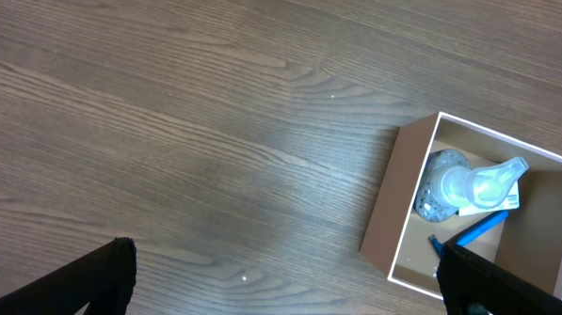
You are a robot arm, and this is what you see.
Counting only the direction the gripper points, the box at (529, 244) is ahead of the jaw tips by 21 centimetres.
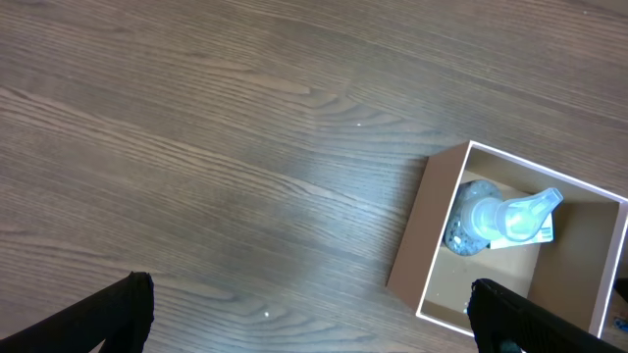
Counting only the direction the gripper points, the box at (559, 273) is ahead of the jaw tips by 22 centimetres.
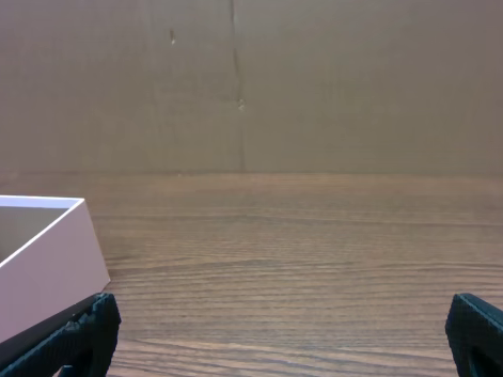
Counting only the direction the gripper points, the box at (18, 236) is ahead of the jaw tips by 24 centimetres.
